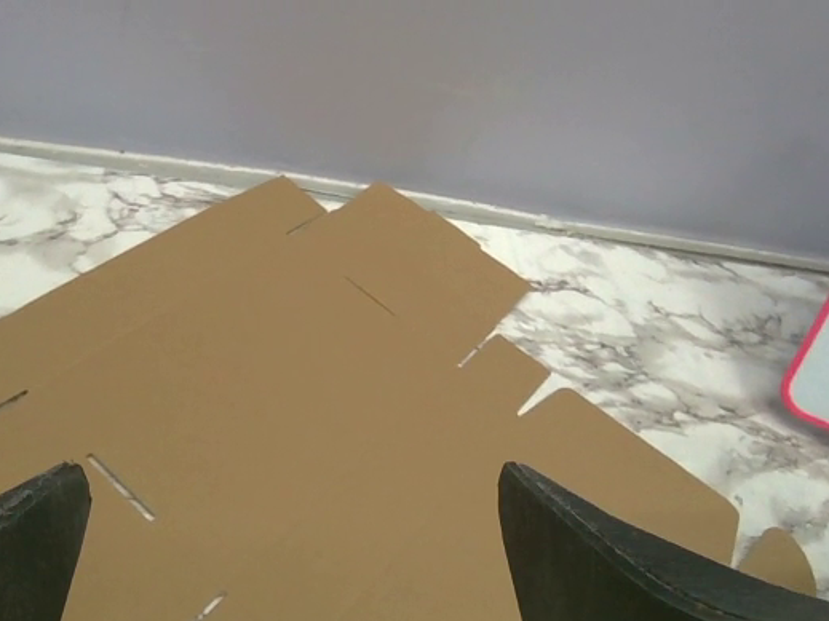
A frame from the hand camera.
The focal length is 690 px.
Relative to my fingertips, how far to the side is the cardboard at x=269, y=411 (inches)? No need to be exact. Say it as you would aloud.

One inch to the left.

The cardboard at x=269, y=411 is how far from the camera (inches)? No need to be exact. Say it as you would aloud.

Nineteen inches.

